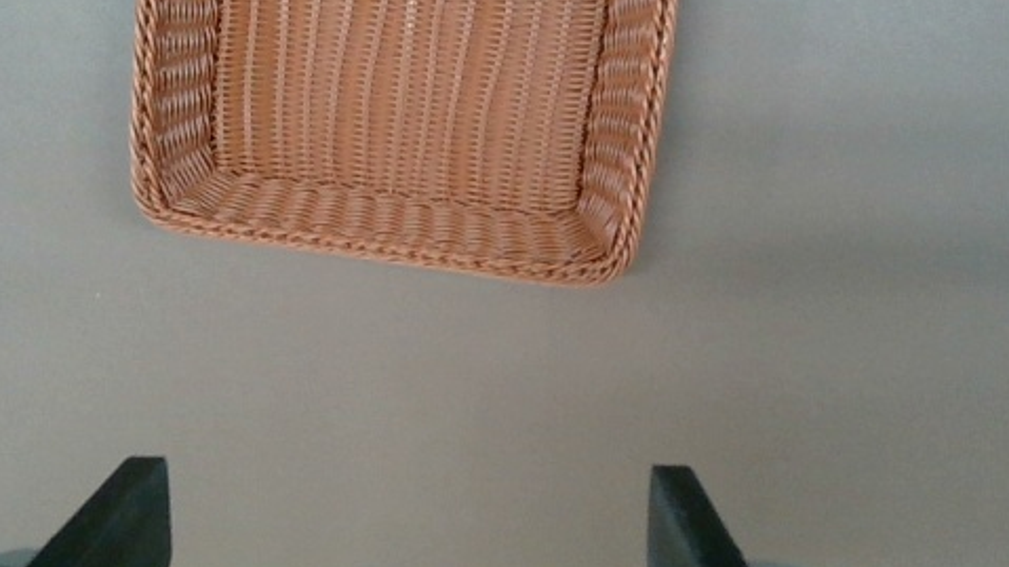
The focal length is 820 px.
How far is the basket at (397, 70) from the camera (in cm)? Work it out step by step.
Physical span ≈ 34.5 cm
Edge pixels: (136, 33), (660, 107)
Span in the image = √((660 − 136)² + (107 − 33)²) = 529 px
Depth = focal length × physical span ÷ span in the image = 820 × 34.5 ÷ 529 = 53.5 cm
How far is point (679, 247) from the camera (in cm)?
61.2
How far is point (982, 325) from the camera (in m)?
0.619
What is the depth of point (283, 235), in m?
0.551
